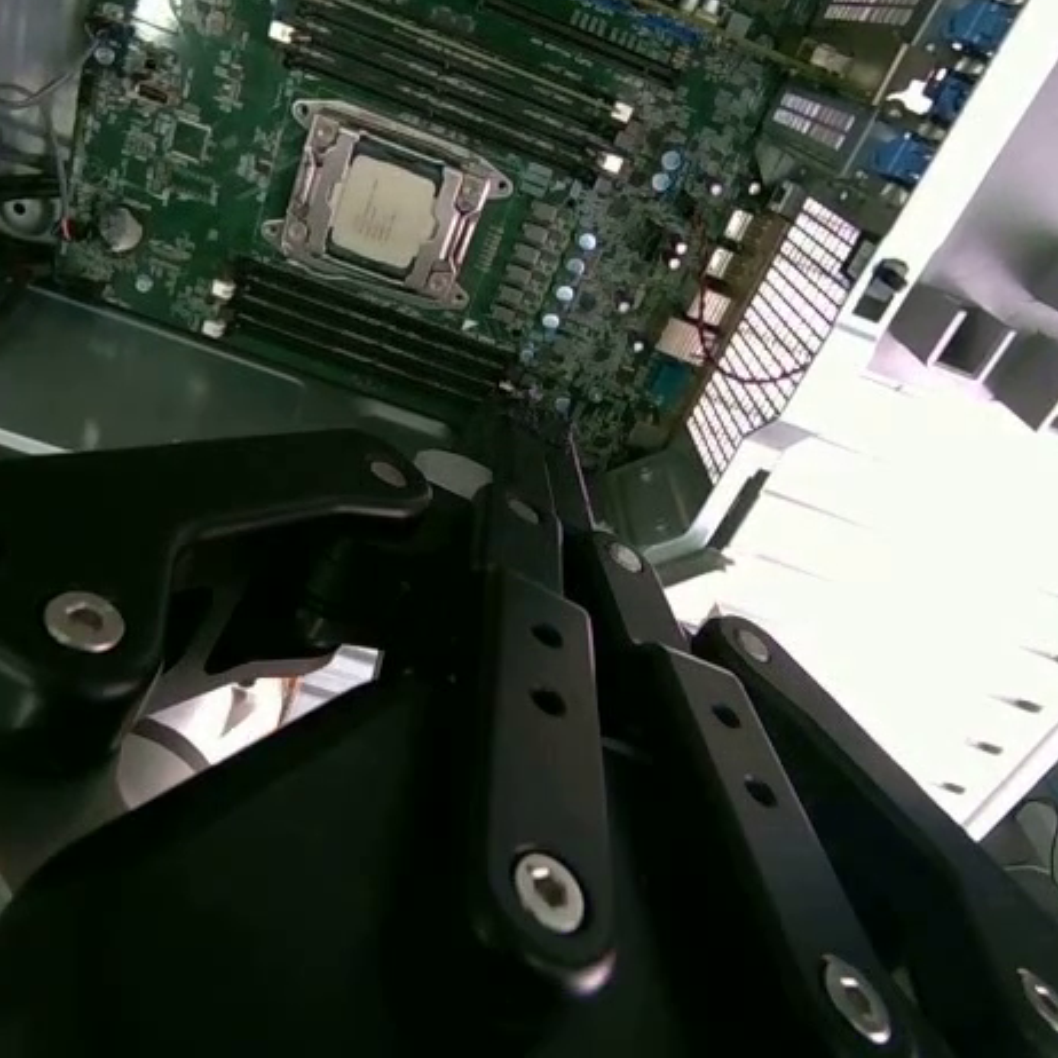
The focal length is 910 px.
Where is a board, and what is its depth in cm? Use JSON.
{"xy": [601, 117], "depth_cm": 39.2}
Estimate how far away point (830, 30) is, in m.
0.347
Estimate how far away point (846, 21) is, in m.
0.336
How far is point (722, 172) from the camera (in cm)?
40.3
